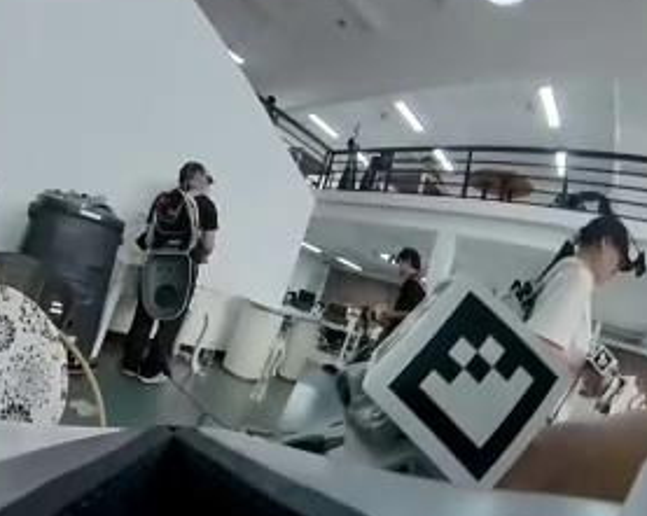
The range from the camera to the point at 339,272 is 9.00 m.
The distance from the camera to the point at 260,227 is 3.56 m.
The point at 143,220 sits 2.48 m from the camera.
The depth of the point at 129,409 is 1.63 m.
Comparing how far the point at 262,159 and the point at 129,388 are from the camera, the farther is the point at 262,159.
